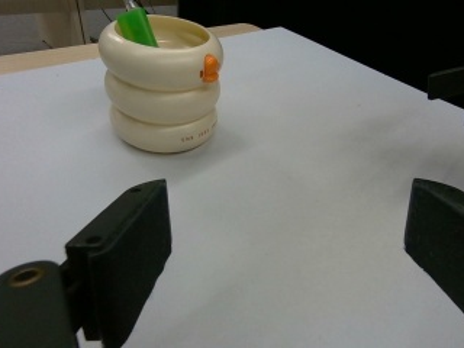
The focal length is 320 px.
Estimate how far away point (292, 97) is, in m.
0.434
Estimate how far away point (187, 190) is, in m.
0.270
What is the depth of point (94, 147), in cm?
28.9
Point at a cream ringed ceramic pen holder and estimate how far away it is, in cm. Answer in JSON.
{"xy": [160, 79], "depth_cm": 24.3}
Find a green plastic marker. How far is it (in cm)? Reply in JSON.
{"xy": [132, 21], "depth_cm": 25.9}
